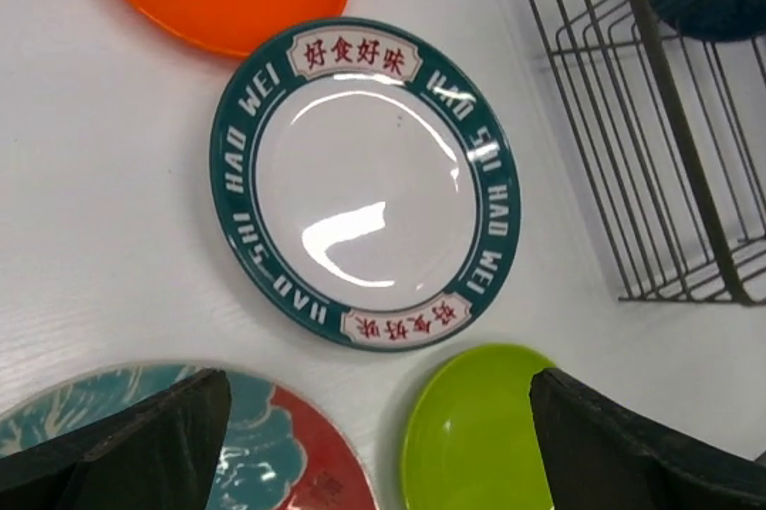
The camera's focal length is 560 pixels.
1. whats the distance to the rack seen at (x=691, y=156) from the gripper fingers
About 27.5 cm.
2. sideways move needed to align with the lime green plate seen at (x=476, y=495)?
5.4 cm right to line up with the lime green plate seen at (x=476, y=495).
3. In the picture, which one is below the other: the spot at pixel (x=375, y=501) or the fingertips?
In the picture, the spot at pixel (x=375, y=501) is below the fingertips.
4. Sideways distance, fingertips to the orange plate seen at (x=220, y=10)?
It comes to 9.4 cm left.
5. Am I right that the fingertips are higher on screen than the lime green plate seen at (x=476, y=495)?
Yes.
